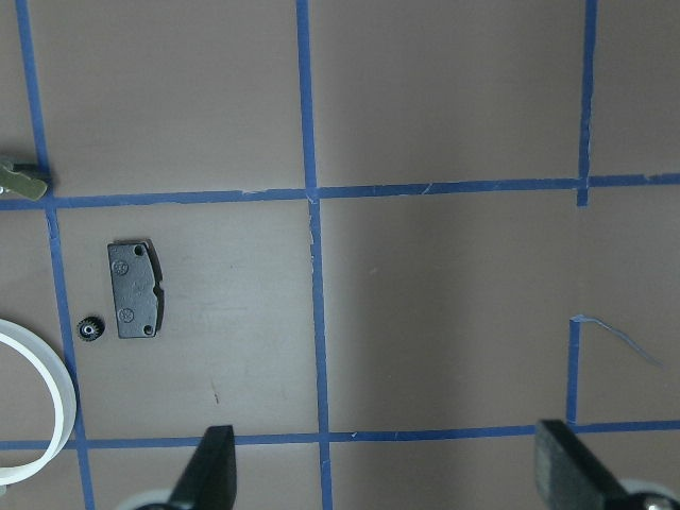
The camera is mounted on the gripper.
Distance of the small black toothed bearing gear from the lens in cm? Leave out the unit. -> 46.1
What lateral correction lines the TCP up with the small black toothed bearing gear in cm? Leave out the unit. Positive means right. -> -25.1
